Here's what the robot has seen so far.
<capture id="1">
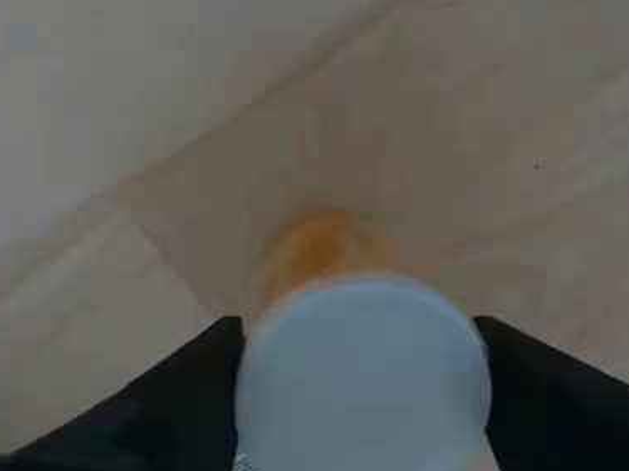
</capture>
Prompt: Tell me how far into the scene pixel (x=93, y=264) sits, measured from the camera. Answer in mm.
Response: Approx. 143 millimetres.

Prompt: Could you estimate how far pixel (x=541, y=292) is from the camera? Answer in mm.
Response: Approx. 156 millimetres.

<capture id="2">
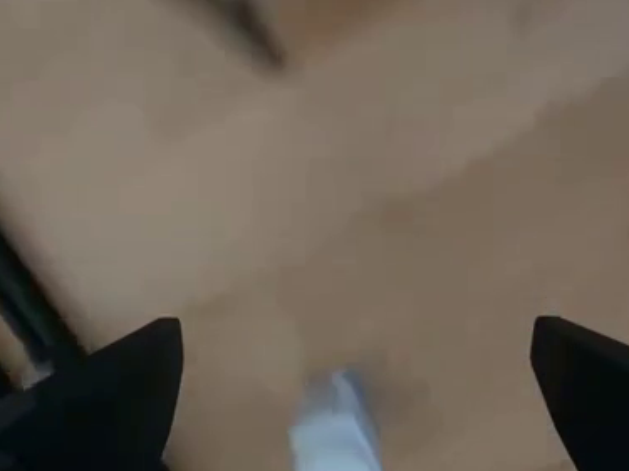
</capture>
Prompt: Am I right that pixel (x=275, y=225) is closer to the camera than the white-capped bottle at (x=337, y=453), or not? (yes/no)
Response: No.

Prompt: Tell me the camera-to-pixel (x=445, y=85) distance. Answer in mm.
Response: Approx. 297 millimetres.

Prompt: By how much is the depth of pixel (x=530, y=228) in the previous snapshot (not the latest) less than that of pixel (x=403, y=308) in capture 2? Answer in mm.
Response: 165 millimetres.

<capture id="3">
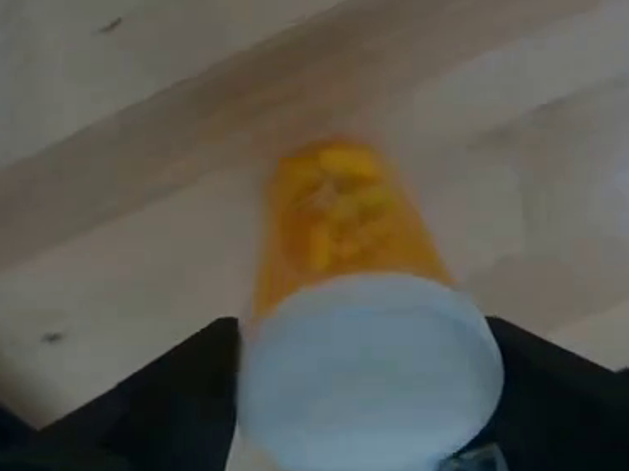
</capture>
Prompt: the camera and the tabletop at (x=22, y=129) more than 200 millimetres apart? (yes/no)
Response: No.

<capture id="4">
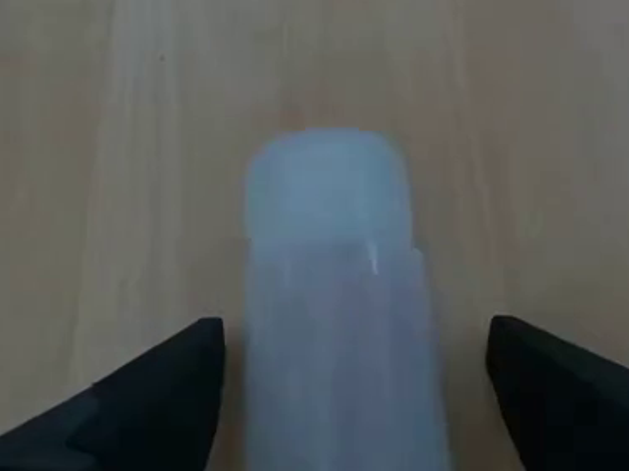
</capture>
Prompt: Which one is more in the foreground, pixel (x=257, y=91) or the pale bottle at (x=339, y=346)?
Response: The pale bottle at (x=339, y=346).

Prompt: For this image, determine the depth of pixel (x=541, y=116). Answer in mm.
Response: Approx. 127 millimetres.

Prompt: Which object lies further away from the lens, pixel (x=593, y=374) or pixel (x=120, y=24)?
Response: Pixel (x=120, y=24).

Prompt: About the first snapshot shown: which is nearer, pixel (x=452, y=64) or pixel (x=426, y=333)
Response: Pixel (x=426, y=333).

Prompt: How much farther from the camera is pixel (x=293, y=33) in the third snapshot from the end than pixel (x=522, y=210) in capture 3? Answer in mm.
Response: 136 millimetres.

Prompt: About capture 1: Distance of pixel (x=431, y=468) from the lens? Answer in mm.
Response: Approx. 89 millimetres.

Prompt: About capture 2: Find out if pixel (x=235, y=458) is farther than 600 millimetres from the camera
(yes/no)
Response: No.

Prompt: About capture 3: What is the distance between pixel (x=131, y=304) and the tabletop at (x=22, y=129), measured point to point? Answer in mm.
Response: Approx. 58 millimetres.

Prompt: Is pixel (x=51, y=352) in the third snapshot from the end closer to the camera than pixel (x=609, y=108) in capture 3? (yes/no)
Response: No.

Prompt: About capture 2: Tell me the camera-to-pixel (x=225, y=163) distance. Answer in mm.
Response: Approx. 307 millimetres.

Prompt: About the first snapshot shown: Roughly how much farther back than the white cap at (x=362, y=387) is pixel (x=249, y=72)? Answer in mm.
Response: Approx. 47 millimetres.

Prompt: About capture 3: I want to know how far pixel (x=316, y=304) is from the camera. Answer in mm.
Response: Approx. 80 millimetres.

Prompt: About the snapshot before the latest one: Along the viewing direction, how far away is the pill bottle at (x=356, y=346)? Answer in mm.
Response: Approx. 80 millimetres.

